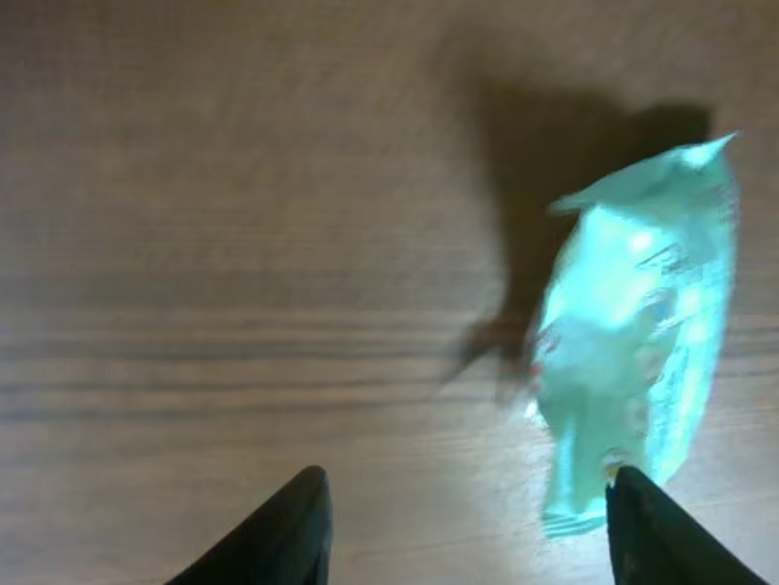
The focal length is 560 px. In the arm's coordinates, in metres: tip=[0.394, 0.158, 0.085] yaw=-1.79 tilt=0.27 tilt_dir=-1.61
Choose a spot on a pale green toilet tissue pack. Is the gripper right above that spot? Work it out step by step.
Pale green toilet tissue pack: at (627, 338)
Spot straight below the gripper: (385, 295)
Offset right in the picture ≈ 0.060 m
Offset up in the picture ≈ -0.001 m
Picture right, in the arm's axes = (cos(yaw), sin(yaw)) = (cos(-1.79), sin(-1.79)) = (-0.217, -0.976)
Picture up, in the arm's axes = (-sin(yaw), cos(yaw)) = (0.976, -0.217)
Move = offset right × picture right + offset up × picture up = 0.060 × (-0.217, -0.976) + (-0.001) × (0.976, -0.217) = (-0.014, -0.058) m
Goal = tip + move = (0.394, 0.158) + (-0.014, -0.058) = (0.380, 0.100) m
Length of the move = √((-0.014)² + (-0.058)²) = 0.060 m
Lined up (within 0.02 m)? 0.060 ≥ 0.02, so no
